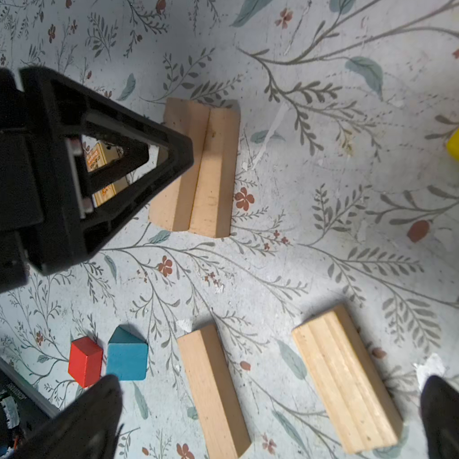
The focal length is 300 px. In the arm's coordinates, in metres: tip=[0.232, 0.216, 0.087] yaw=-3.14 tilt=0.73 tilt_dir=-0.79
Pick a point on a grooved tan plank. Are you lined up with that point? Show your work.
Grooved tan plank: pixel (346, 379)
Where the gripper would land if lowered vertically: (337, 332)
Error right in the image ~ 0.004 m
Error up in the image ~ -0.021 m
Image right, in the arm's axes = (cos(yaw), sin(yaw)) = (cos(-3.14), sin(-3.14)) = (-1.000, -0.002)
Image up, in the arm's axes = (-sin(yaw), cos(yaw)) = (0.002, -1.000)
Move = error right * image right + error up * image up = 0.004 * (-1.000, -0.002) + (-0.021) * (0.002, -1.000) = (-0.004, 0.021) m
Target = tip + move = (0.232, 0.216) + (-0.004, 0.021) = (0.228, 0.237) m
Distance to move = sqrt((-0.004)**2 + 0.021**2) = 0.021 m
Lined up (within 0.02 m)? 0.021 >= 0.02, so no
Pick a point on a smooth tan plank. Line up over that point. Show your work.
Smooth tan plank: pixel (214, 390)
Where the gripper would land if lowered vertically: (337, 332)
Error right in the image ~ -0.082 m
Error up in the image ~ -0.048 m
Image right, in the arm's axes = (cos(yaw), sin(yaw)) = (cos(-3.14), sin(-3.14)) = (-1.000, -0.002)
Image up, in the arm's axes = (-sin(yaw), cos(yaw)) = (0.002, -1.000)
Move = error right * image right + error up * image up = -0.082 * (-1.000, -0.002) + (-0.048) * (0.002, -1.000) = (0.082, 0.048) m
Target = tip + move = (0.232, 0.216) + (0.082, 0.048) = (0.314, 0.264) m
Distance to move = sqrt(0.082**2 + 0.048**2) = 0.095 m
Lined up to begin with (within 0.02 m)? 0.095 >= 0.02, so no
